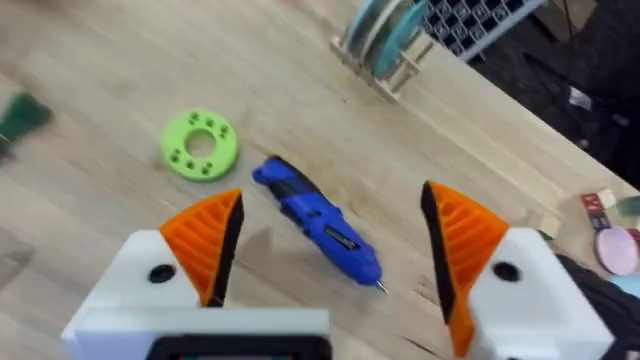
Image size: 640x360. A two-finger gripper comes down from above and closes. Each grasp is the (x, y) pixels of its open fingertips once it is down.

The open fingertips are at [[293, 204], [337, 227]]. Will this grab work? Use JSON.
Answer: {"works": false, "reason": "too_narrow"}

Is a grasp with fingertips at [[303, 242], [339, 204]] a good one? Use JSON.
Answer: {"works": true}

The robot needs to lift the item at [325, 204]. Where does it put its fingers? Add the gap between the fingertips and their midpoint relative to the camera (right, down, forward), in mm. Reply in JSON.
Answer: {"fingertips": [[299, 241], [339, 200]], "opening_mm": 75, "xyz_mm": [-6, 59, 472]}

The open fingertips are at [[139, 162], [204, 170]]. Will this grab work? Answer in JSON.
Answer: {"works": false, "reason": "finger_hits_object"}

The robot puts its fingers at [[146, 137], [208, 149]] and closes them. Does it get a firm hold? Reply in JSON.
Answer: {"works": true}

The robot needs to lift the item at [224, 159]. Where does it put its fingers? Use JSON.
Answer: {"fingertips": [[148, 163], [209, 150]]}

